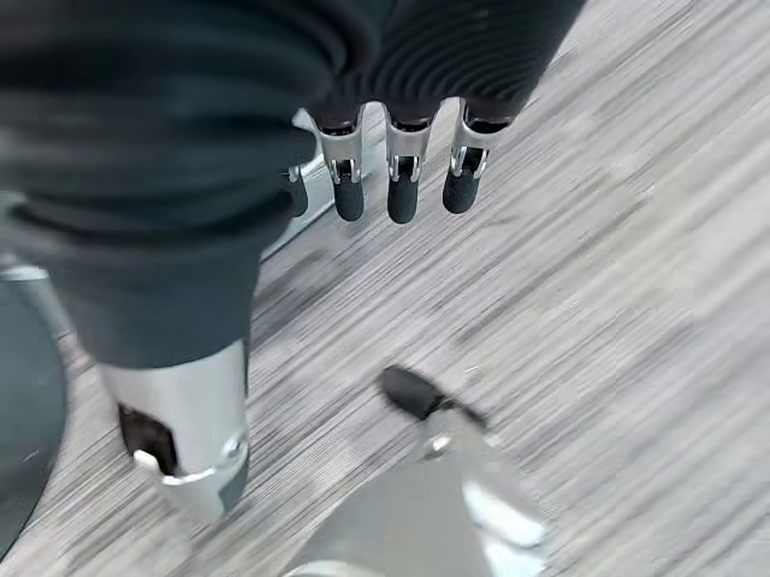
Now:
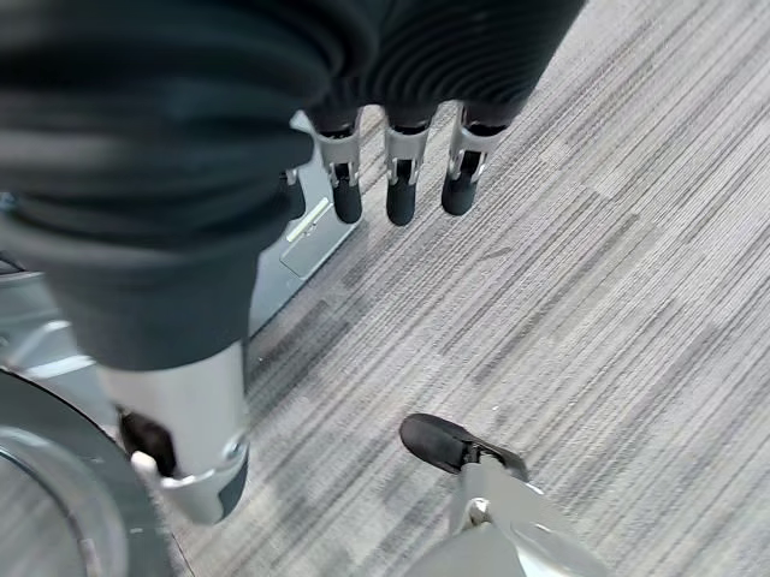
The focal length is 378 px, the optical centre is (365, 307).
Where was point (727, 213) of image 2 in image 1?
[727, 213]
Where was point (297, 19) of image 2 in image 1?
on the gripper
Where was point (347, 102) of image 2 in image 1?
on the gripper
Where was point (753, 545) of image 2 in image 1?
[686, 521]
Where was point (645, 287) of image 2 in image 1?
[637, 272]
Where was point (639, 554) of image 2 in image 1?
[580, 515]
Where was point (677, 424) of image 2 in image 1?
[637, 405]
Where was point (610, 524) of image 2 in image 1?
[558, 485]
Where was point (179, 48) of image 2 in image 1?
on the gripper
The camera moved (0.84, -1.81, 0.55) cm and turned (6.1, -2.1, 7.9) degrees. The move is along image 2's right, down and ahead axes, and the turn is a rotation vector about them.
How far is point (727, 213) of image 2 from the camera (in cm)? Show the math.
In image 1: (727, 213)
Lens distortion: small
Corrected for the turn = (727, 213) rotated by (-6.1, 2.1, -7.9) degrees = (730, 202)
Parallax in y = 202 - 213 = -11 px
Pixels from centre = 202 - 307 = -105 px
Depth = (focal length * move down - pixels from centre * move ahead) / parallax = (378 * (-1.81) - (-105) * 0.55) / (-11) = (-684.18 - (-57.75)) / (-11) = -626.43 / (-11) = 56.9 cm
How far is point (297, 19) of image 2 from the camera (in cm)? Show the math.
In image 1: it moves with the camera, so can't triangulate
Estimated depth: about 5.8 cm
